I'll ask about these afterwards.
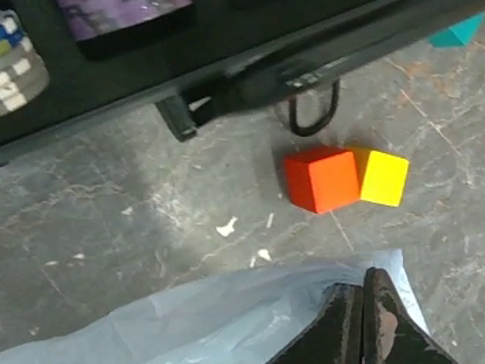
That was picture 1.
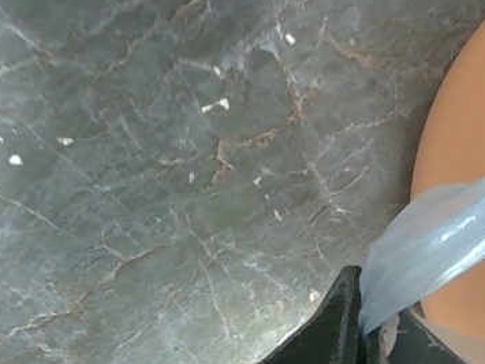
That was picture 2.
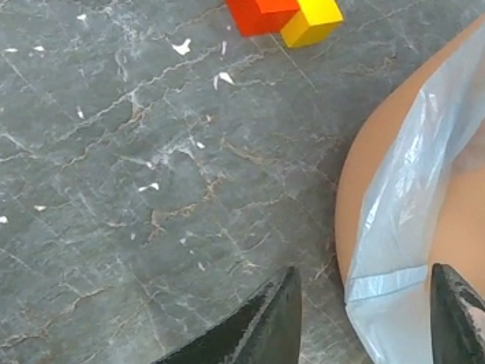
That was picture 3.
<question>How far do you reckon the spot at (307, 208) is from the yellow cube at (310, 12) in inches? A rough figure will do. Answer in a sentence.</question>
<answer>From the spot at (307, 208) to the yellow cube at (310, 12) it is 4 inches.</answer>
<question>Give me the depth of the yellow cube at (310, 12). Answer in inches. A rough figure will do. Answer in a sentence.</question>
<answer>The scene depth at the yellow cube at (310, 12) is 13 inches.</answer>
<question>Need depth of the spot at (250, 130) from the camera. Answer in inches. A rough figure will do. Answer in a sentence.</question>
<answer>Measured from the camera, the spot at (250, 130) is 12 inches away.</answer>
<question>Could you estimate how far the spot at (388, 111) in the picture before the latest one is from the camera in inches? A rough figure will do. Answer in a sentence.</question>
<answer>The scene depth at the spot at (388, 111) in the picture before the latest one is 8 inches.</answer>
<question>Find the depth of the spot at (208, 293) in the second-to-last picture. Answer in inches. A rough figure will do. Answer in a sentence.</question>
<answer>The distance between the lens and the spot at (208, 293) in the second-to-last picture is 8 inches.</answer>
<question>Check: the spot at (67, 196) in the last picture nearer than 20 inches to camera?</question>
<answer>yes</answer>
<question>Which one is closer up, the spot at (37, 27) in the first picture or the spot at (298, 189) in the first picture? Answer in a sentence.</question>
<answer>Of the spot at (37, 27) in the first picture and the spot at (298, 189) in the first picture, nearest the camera position is the spot at (37, 27) in the first picture.</answer>
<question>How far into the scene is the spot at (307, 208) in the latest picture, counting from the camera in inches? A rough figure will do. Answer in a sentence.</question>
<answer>The estimated depth of the spot at (307, 208) in the latest picture from the camera is 12 inches.</answer>
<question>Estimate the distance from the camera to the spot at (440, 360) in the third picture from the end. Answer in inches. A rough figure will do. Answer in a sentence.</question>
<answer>The spot at (440, 360) in the third picture from the end is at a depth of 3 inches.</answer>
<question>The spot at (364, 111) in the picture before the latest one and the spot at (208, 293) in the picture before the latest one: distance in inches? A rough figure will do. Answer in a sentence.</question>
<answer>The 3D distance between the spot at (364, 111) in the picture before the latest one and the spot at (208, 293) in the picture before the latest one comes to 3 inches.</answer>
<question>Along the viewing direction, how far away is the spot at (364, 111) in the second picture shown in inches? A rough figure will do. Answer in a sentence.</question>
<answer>The distance from the camera to the spot at (364, 111) in the second picture shown is 8 inches.</answer>
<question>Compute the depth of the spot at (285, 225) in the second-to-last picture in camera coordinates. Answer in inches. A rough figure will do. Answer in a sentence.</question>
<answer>Along the camera's viewing axis, the spot at (285, 225) in the second-to-last picture is 8 inches out.</answer>
